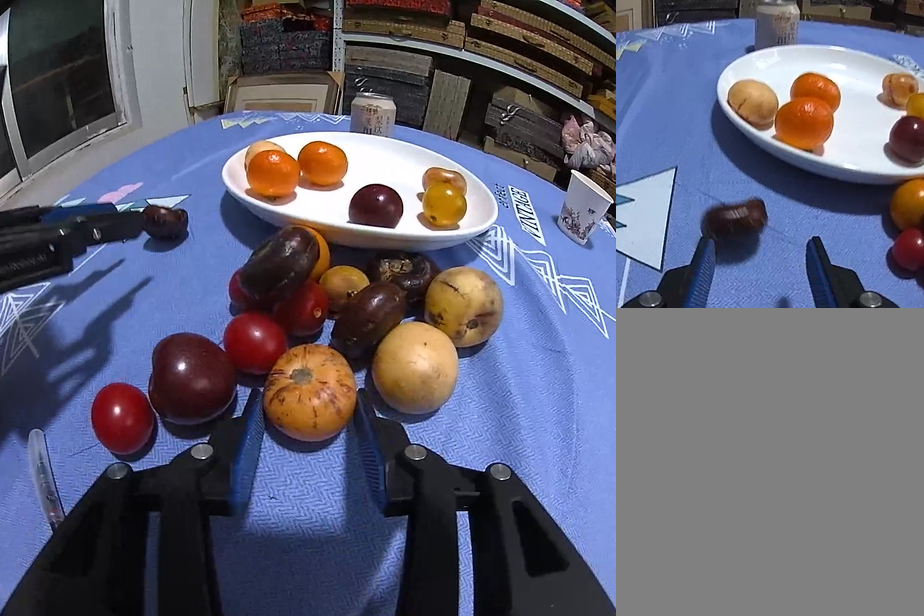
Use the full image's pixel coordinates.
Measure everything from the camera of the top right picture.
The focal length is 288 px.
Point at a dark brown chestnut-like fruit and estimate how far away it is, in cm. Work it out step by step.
Pixel: (735, 217)
Opposite edges: (702, 225), (766, 212)
Span in the image = √((766 − 702)² + (225 − 212)²) = 65 px
Physical span ≈ 3.8 cm
Distance = focal length × physical span / span in the image = 288 × 3.8 / 65 = 16.8 cm
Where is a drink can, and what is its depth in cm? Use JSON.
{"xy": [777, 23], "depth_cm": 35.8}
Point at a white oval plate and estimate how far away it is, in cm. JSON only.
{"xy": [744, 72], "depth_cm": 30.8}
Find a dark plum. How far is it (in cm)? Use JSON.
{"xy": [911, 139], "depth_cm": 20.9}
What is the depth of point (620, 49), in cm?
44.7
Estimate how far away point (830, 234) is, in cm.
18.5
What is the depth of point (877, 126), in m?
0.270
